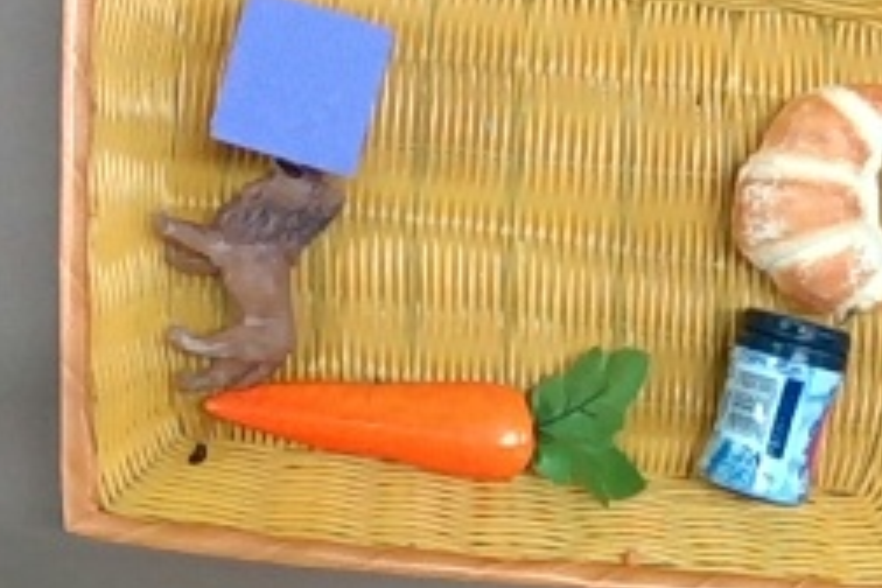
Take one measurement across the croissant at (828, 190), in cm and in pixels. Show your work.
Actual size ≈ 9.5 cm
Edges: (824, 89), (834, 313)
Apparent size = √((834 − 824)² + (313 − 89)²) = 224 px
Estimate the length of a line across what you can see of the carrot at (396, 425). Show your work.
Actual size ≈ 16.6 cm
Edges: (239, 425), (621, 425)
Apparent size = 621 − 239 = 382 px
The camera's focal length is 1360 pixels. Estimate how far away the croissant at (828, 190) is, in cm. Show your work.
Distance from the camera = focal length × actual size / apparent size = 1360 × 9.5 / 224 = 57.7 cm
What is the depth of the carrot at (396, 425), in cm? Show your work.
Distance from the camera = focal length × actual size / apparent size = 1360 × 16.6 / 382 = 59.1 cm
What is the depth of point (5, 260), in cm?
60.7
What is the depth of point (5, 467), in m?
0.617
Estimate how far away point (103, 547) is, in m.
0.622
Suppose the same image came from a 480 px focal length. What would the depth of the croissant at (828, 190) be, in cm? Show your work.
Distance from the camera = focal length × actual size / apparent size = 480 × 9.5 / 224 = 20.4 cm
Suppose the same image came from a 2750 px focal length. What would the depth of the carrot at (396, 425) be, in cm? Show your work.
Distance from the camera = focal length × actual size / apparent size = 2750 × 16.6 / 382 = 119.5 cm
